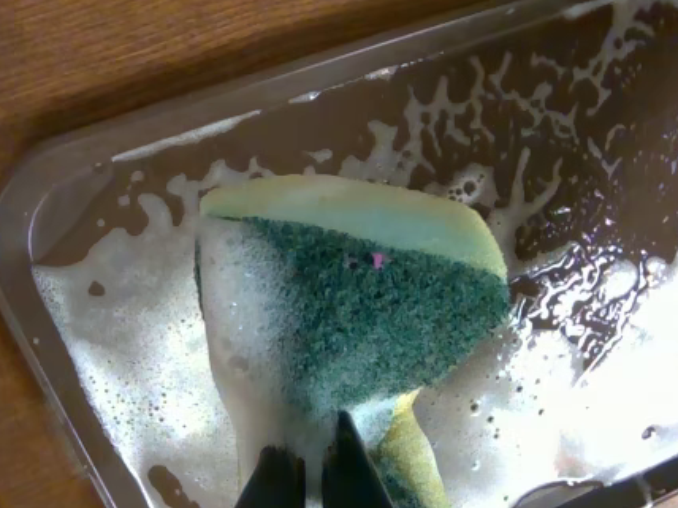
Which one is closer up, the spot at pixel [666, 22] or the spot at pixel [369, 388]?
the spot at pixel [369, 388]
How far off is the spot at pixel [40, 204] from whoever took this picture?
207 millimeters
Tell me how far it is between the spot at pixel [298, 412] and the spot at pixel [79, 318].
168 millimeters
What's the depth to the spot at pixel [482, 130]?
248 millimeters
Note to self: check how much farther the spot at pixel [79, 318] is from the camera than the spot at pixel [319, 424].
131 millimeters
Give the depth of the spot at pixel [298, 412] relative to the camera.
90 millimeters
What distance separates the spot at pixel [666, 22] from the spot at pixel [482, 130]?
109 millimeters
